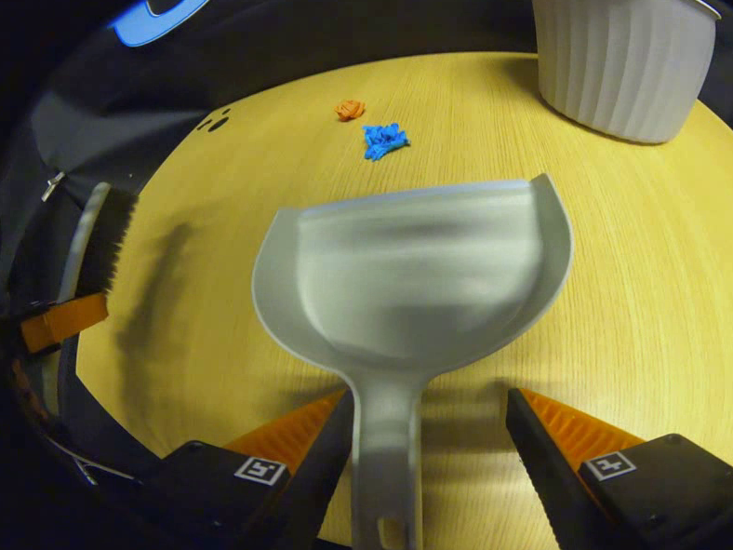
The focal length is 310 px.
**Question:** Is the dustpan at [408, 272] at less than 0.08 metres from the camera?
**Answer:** No

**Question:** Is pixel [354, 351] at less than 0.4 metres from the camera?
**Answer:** Yes

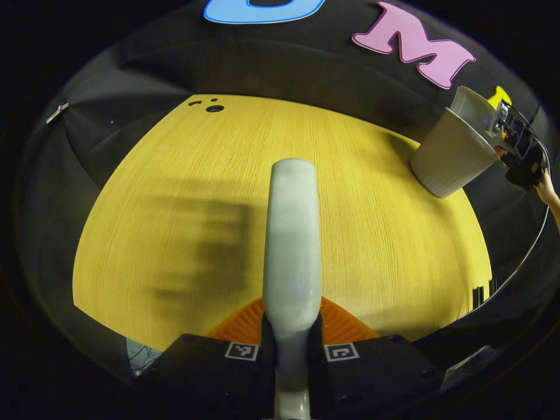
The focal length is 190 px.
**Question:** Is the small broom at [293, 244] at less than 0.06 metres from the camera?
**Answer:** No

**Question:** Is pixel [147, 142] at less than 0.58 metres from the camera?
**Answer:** Yes

